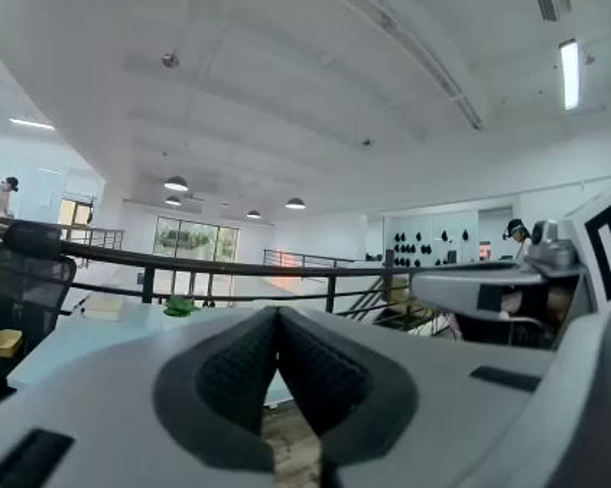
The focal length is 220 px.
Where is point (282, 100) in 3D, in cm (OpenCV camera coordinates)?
(-34.5, -247.3, 321.2)

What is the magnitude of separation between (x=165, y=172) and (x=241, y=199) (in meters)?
2.791

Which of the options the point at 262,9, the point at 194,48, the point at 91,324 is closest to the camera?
the point at 91,324

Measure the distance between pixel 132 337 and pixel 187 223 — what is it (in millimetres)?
6640

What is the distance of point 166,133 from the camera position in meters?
3.914

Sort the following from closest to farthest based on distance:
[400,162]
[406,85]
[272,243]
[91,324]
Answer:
[91,324] < [406,85] < [400,162] < [272,243]

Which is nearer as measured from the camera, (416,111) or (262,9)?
(262,9)

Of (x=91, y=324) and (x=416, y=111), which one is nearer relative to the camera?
(x=91, y=324)

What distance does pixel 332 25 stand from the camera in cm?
175.0

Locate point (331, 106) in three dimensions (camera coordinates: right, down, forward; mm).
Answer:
(524, -2384, 3332)

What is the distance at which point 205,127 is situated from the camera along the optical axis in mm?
3898

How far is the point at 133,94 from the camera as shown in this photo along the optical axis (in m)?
2.580

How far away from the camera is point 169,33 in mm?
1618

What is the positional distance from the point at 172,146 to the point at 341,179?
15.046 ft

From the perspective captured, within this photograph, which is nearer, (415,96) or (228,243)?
(415,96)

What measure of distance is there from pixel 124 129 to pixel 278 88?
3.614 meters

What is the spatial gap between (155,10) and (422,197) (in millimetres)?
5258

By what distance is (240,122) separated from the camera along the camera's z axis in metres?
3.771

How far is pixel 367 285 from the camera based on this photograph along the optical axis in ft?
15.271

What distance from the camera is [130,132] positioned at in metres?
3.615

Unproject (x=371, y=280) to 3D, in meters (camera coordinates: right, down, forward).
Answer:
(1.417, 0.803, 4.710)

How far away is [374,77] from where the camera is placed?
8.444 feet

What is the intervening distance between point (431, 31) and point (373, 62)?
3.049ft
